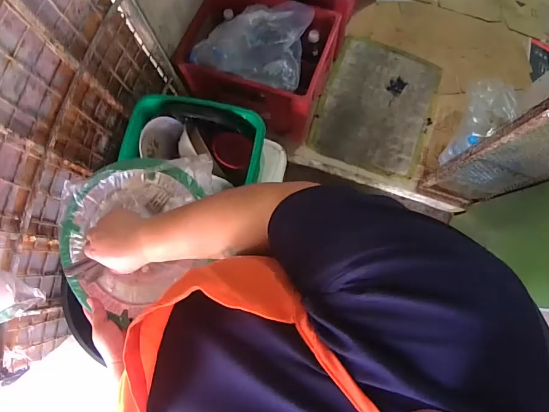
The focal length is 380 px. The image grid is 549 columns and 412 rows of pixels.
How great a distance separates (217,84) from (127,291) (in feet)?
2.143

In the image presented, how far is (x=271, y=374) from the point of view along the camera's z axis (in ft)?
0.719

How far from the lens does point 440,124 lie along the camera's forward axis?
1.227 m

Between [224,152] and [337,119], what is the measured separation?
61.7 centimetres

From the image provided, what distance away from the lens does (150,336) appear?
299 millimetres

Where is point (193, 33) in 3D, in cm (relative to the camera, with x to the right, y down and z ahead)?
(-24.5, -49.0, 100.2)

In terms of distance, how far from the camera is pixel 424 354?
0.168 meters

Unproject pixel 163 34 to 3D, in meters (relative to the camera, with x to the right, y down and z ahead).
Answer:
(-0.283, -0.415, 0.841)

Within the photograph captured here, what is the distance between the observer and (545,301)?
599 millimetres

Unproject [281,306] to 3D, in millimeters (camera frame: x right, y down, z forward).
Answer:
(4, 68, 254)

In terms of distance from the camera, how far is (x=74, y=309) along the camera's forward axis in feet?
2.093

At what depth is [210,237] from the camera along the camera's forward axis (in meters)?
0.416

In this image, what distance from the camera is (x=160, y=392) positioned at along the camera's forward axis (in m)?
0.273

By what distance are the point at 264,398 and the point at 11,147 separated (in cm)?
51.3

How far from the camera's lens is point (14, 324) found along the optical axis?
1.773ft
